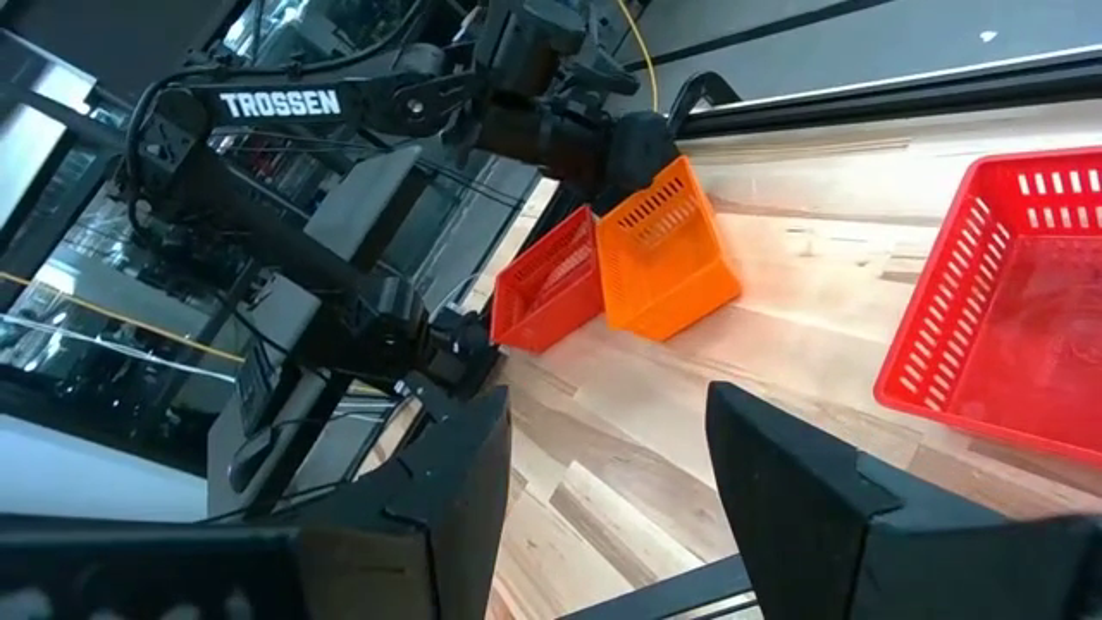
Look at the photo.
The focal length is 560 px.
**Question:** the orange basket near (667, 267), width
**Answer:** About 12.0 cm, judging by the image.

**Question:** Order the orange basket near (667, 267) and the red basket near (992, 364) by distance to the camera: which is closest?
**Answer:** It looks like the red basket is nearer.

